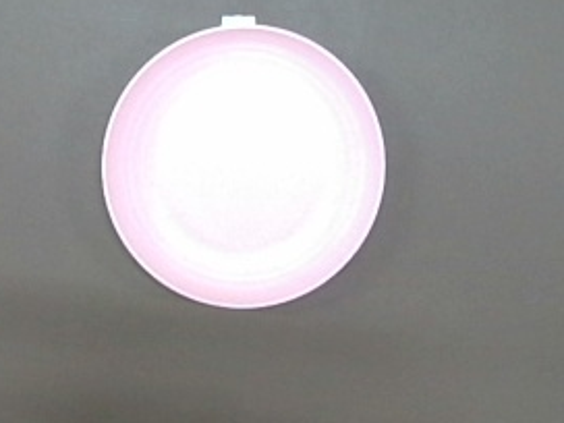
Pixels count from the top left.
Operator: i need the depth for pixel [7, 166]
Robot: 568 millimeters
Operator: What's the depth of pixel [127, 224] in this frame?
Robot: 562 millimeters
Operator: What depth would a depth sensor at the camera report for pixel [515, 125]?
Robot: 604 millimeters
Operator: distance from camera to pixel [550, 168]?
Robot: 609 millimeters
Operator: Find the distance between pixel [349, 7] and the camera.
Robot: 583 millimeters
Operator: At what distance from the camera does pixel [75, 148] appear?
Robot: 572 millimeters
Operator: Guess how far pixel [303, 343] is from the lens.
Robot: 604 millimeters
